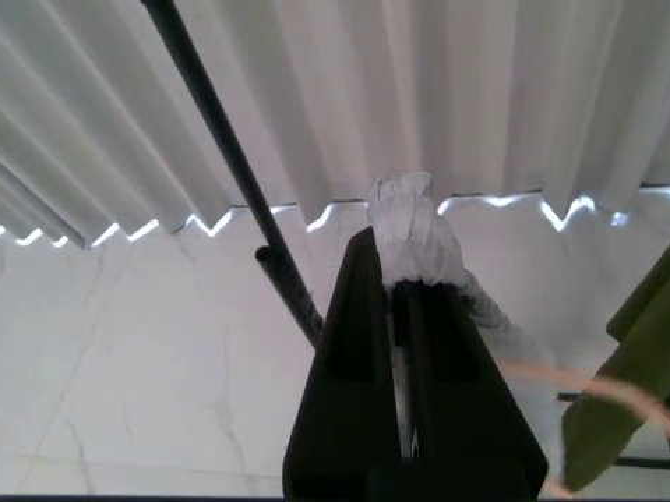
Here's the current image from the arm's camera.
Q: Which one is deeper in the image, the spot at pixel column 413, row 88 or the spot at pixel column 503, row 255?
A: spot at pixel column 503, row 255
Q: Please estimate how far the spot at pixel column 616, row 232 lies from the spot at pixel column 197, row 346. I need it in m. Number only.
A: 1.37
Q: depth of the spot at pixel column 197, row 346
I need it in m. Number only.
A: 1.45
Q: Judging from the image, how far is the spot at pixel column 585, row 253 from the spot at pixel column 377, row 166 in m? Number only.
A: 0.69
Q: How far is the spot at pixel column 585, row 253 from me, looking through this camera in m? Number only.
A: 1.35
